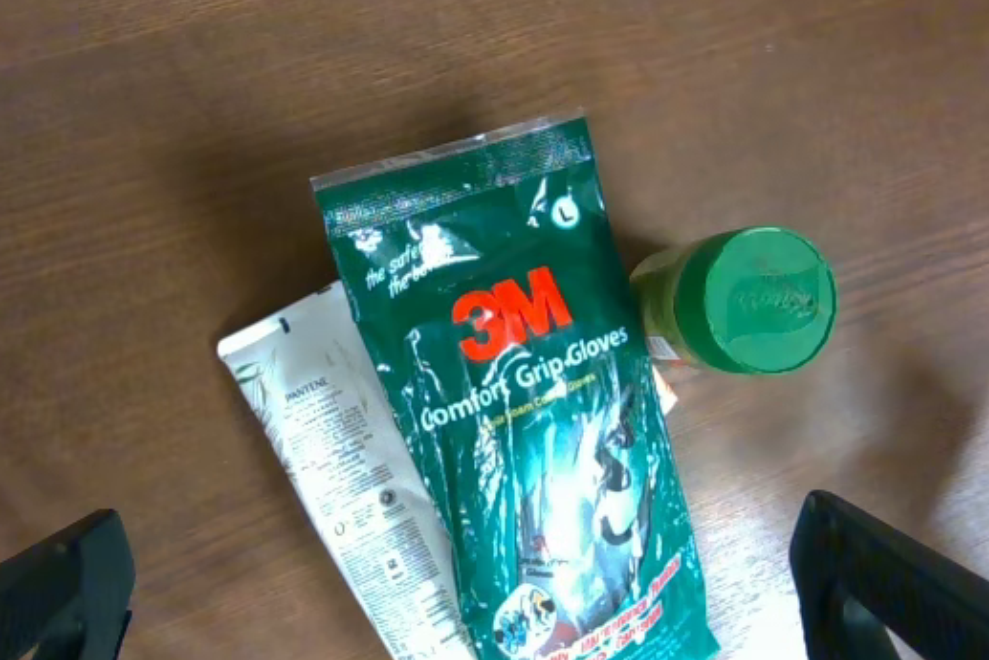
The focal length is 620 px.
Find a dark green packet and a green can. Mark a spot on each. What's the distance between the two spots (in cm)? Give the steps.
Dark green packet: pixel (481, 272), depth ≈ 27.3 cm
Green can: pixel (737, 291), depth ≈ 26.8 cm
Difference in the image plane ≈ 11.1 cm
Depth difference = 27.3 − 26.8 = 0.5 cm
Total distance = √(difference in the image plane² + depth difference²) = √(11.1² + 0.5²) = 11.1 cm
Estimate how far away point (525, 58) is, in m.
0.35
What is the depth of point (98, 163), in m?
0.31
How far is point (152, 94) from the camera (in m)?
0.31
